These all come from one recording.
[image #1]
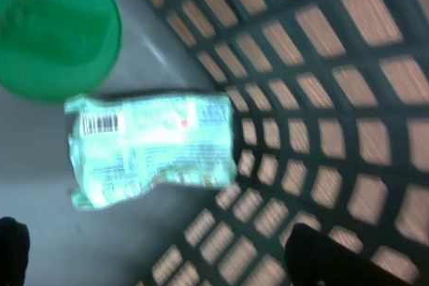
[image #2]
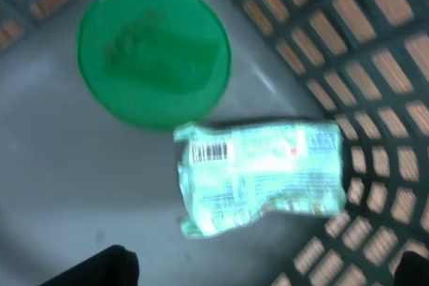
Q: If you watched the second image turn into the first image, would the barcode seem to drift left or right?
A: left
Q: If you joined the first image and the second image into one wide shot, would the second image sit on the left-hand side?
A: yes
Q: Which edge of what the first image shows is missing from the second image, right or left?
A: right
